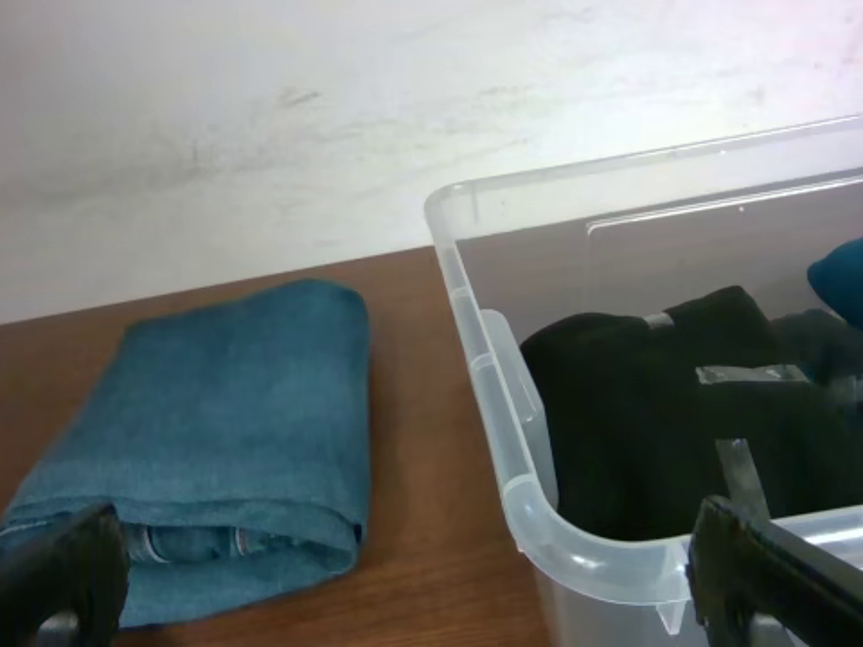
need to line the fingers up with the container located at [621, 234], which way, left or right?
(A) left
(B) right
(B)
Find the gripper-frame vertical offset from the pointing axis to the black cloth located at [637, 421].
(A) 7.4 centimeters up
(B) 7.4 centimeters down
(B)
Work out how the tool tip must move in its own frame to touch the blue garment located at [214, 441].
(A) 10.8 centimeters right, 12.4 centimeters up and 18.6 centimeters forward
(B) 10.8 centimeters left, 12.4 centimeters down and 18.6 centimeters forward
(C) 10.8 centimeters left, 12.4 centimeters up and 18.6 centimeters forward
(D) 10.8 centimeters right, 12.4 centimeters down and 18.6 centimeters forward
(B)
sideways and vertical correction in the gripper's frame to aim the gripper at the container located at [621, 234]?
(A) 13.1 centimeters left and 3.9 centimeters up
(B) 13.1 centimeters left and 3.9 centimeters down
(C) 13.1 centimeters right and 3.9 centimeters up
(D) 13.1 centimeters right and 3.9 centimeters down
(D)
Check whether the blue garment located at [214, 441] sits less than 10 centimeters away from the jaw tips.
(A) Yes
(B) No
(B)
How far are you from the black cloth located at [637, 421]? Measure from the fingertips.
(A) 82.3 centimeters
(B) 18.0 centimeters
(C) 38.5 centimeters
(B)
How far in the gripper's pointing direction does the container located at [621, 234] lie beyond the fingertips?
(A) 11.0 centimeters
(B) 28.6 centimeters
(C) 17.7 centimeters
(B)
